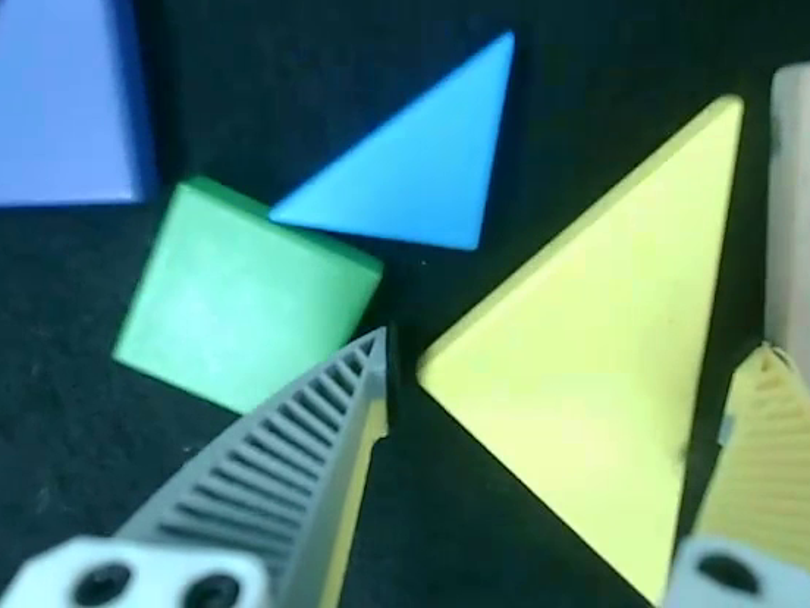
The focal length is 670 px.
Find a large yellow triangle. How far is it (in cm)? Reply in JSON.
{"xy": [606, 389], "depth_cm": 11.2}
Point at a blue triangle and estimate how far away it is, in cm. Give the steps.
Location: (408, 160)
Endpoints: (387, 120), (478, 241)
Size in the image = √((478 − 387)² + (241 − 120)²) = 151 px
True size ≈ 2.4 cm
Distance from the camera = focal length × true size / size in the image = 670 × 2.4 / 151 = 10.6 cm
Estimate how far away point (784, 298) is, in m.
0.111
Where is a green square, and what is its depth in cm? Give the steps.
Location: (241, 291)
Endpoints: (147, 263), (339, 346)
Size in the image = √((339 − 147)² + (346 − 263)²) = 209 px
True size ≈ 3.3 cm
Distance from the camera = focal length × true size / size in the image = 670 × 3.3 / 209 = 10.6 cm
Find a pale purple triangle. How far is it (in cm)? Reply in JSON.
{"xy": [56, 80], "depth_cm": 10.0}
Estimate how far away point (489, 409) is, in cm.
11.4
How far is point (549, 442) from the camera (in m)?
0.116
